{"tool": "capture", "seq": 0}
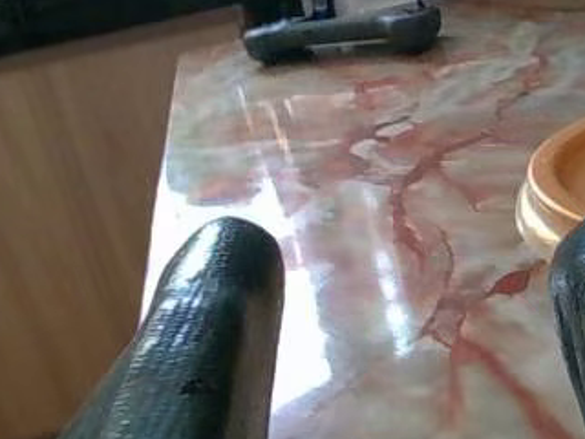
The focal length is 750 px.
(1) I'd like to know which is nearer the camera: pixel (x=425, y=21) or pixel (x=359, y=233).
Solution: pixel (x=359, y=233)
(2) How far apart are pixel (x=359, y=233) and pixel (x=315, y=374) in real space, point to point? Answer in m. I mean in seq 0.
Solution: 0.119
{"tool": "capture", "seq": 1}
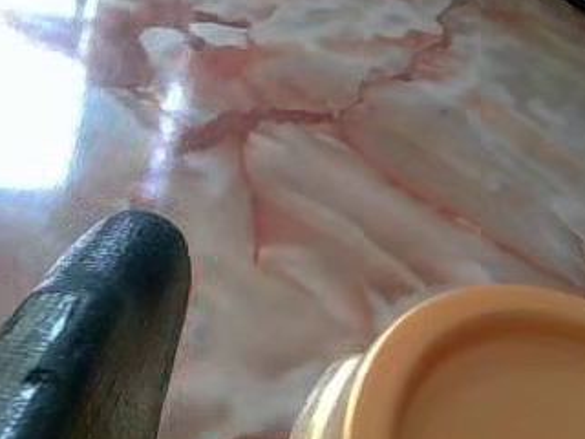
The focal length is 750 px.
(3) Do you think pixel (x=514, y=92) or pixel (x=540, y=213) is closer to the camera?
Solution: pixel (x=540, y=213)
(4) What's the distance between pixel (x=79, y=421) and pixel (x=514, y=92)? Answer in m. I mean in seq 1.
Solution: 0.412
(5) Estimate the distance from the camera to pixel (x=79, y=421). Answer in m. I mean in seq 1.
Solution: 0.068
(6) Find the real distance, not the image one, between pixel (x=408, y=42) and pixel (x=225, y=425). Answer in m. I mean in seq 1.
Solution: 0.305
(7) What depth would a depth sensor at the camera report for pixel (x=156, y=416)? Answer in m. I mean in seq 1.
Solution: 0.092
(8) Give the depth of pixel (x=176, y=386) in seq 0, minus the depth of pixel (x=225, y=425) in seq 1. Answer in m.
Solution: -0.125
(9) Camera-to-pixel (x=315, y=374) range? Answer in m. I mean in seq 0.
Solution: 0.279
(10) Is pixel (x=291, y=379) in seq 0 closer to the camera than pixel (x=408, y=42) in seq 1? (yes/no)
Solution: Yes
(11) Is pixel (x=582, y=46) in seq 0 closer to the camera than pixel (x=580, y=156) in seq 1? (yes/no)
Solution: No
